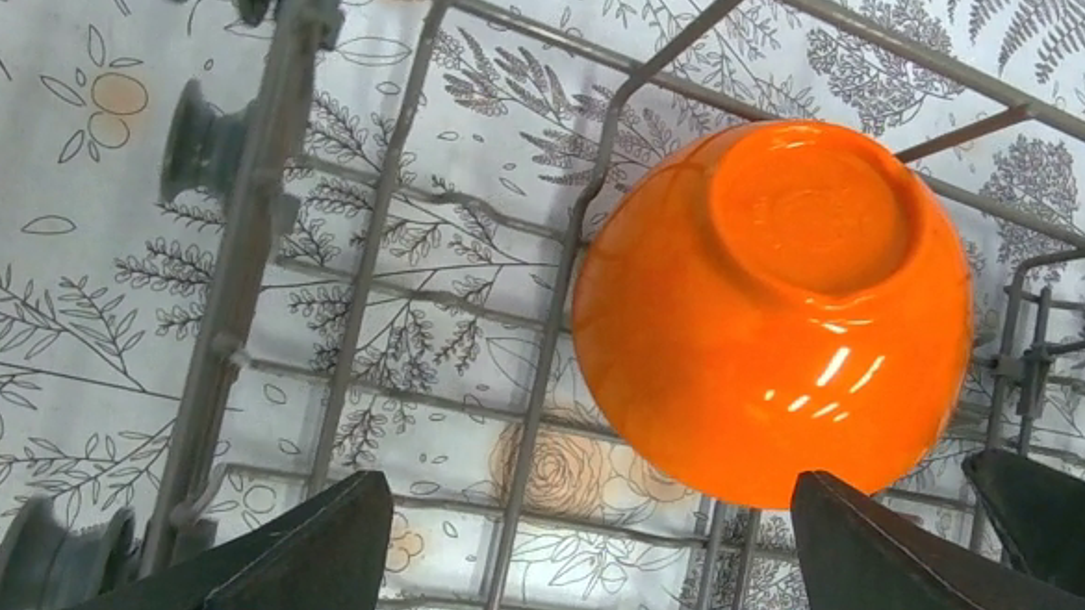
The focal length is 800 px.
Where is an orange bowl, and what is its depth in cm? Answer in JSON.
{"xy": [772, 306], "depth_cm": 18.1}
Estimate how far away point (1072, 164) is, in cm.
33.5
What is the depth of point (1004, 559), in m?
0.316
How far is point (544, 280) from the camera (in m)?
0.250
